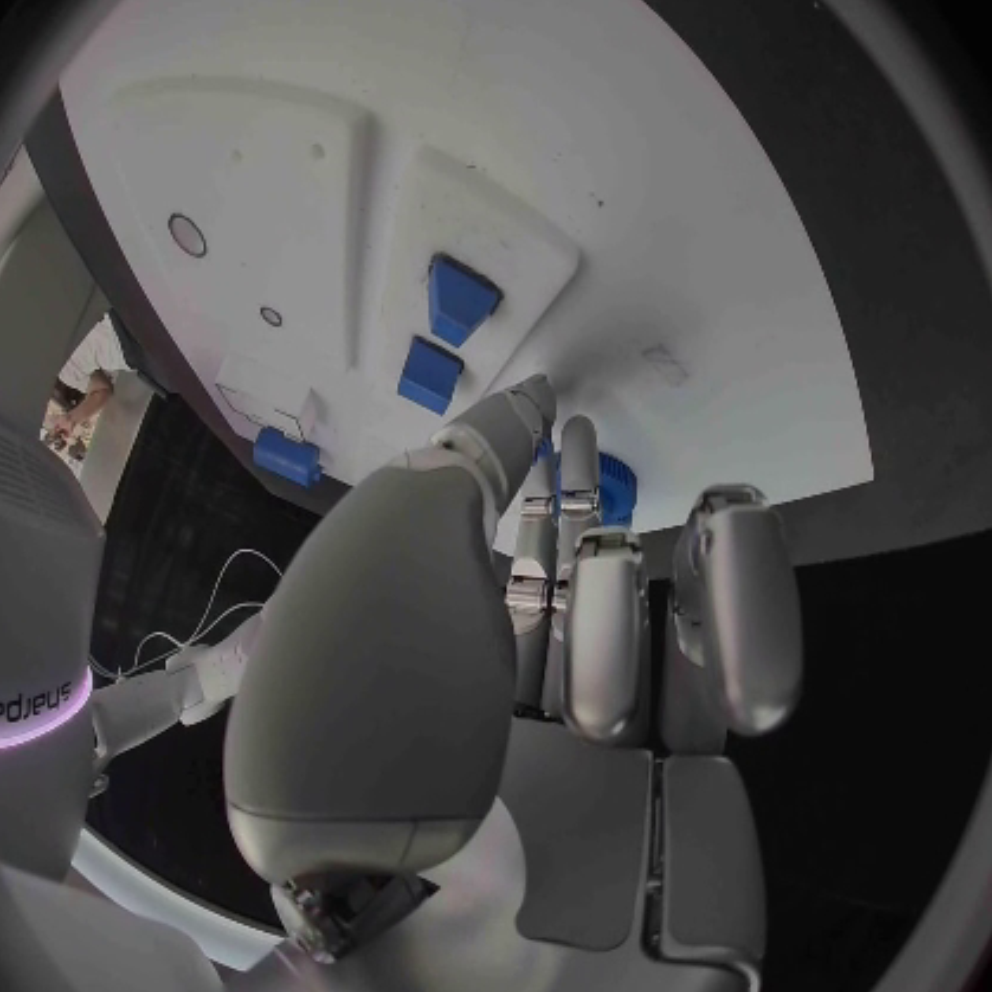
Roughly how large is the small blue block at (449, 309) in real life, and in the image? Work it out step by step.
Actual size: about 2.0 cm
Opposite edges: (435, 335), (471, 271)
Size in pixels = sqrt((471 - 435)^2 + (335 - 271)^2) = 73 px
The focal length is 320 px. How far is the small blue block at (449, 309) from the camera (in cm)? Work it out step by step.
Depth = focal length * actual size / size in pixels = 320 * 2.0 / 73 = 8.8 cm
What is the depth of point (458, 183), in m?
0.065
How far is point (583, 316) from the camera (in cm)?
9.7
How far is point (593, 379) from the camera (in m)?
0.121
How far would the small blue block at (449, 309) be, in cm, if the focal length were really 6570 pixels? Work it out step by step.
Depth = focal length * actual size / size in pixels = 6570 * 2.0 / 73 = 180.0 cm
